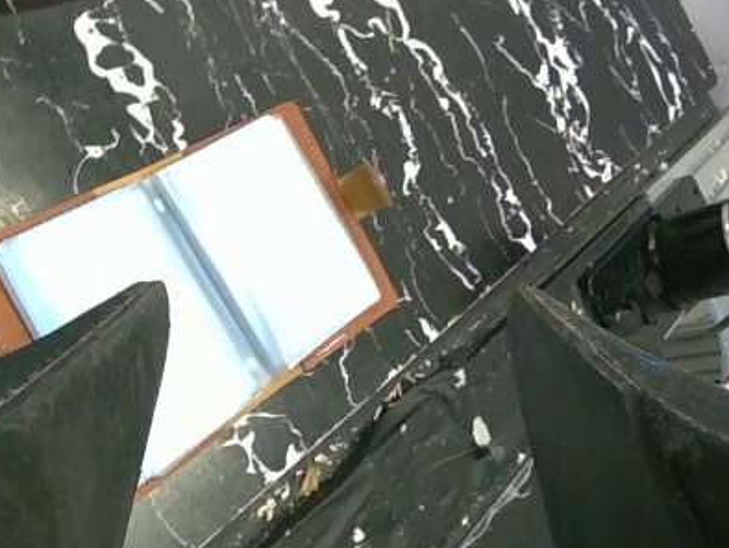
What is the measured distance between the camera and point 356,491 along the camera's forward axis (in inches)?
12.74

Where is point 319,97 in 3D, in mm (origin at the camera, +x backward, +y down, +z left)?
(-355, -88, 23)

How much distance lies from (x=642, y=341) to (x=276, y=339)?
0.29 metres

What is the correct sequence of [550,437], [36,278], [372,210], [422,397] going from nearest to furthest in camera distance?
1. [550,437]
2. [36,278]
3. [372,210]
4. [422,397]

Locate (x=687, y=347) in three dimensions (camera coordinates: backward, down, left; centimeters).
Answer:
(-52.6, 5.1, -23.0)

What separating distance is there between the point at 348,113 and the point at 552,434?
269mm

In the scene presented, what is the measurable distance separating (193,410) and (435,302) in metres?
0.15

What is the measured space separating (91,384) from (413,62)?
1.110 ft

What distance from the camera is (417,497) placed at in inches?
13.54

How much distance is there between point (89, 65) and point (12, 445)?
0.24m

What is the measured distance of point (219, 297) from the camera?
0.929ft

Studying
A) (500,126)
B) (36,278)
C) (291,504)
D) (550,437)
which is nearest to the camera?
(550,437)

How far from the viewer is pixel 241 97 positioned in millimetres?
325

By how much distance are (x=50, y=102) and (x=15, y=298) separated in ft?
0.26

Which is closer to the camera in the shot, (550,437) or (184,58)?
(550,437)

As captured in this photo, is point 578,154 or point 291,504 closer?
point 291,504

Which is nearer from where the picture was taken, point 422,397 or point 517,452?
point 422,397

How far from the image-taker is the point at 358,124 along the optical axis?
36.8 centimetres

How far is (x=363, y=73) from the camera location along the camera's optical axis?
379 millimetres

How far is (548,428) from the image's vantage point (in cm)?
12.4

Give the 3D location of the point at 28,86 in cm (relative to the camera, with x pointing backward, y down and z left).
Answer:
(-26.4, -7.1, 12.6)

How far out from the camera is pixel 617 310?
0.47 metres

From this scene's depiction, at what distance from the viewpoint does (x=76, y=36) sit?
280mm
